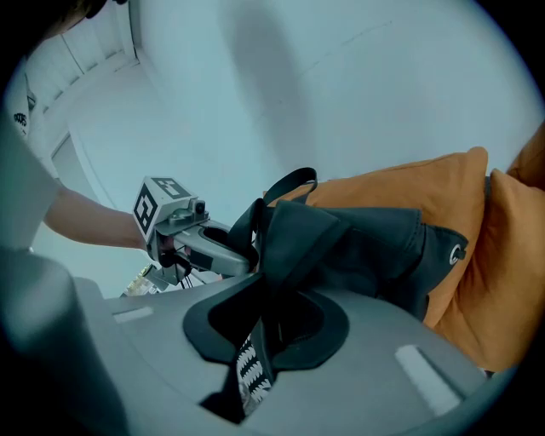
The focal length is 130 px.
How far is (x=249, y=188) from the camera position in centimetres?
70.6

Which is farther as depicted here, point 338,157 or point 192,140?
point 192,140

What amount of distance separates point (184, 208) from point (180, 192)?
0.025 metres

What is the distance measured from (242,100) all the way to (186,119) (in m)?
0.614

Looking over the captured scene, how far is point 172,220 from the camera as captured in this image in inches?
5.91

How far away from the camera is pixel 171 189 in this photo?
16.4 centimetres

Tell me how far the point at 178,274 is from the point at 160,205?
0.368 ft

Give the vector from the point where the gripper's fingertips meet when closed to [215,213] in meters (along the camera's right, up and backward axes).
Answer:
(-0.523, 0.073, -1.010)

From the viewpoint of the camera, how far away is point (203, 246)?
0.147 meters

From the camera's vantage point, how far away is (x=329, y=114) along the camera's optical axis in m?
0.302

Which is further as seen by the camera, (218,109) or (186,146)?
(186,146)

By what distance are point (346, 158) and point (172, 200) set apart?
451mm

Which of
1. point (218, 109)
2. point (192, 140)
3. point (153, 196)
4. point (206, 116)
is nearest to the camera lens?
point (153, 196)

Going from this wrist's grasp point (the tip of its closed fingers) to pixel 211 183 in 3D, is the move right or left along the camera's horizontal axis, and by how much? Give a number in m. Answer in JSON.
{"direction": "left", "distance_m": 0.493}

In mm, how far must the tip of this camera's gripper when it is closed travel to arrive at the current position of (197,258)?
91

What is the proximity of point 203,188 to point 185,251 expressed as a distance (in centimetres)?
111.3

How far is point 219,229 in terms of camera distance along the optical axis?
20.4 cm

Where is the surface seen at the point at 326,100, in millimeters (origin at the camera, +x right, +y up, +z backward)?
(154, 329, -280)

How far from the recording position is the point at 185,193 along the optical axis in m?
0.185

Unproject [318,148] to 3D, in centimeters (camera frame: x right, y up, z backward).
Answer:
(15.0, 22.3, -38.7)

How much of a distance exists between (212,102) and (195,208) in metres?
0.666

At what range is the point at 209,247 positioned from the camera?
150 mm

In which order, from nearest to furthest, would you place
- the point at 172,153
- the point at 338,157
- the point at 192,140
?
the point at 338,157
the point at 192,140
the point at 172,153

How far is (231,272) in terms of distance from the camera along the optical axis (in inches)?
5.33

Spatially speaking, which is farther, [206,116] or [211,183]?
[211,183]

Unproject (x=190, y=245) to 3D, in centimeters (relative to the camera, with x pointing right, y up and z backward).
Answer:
(-10.2, -3.7, -14.1)
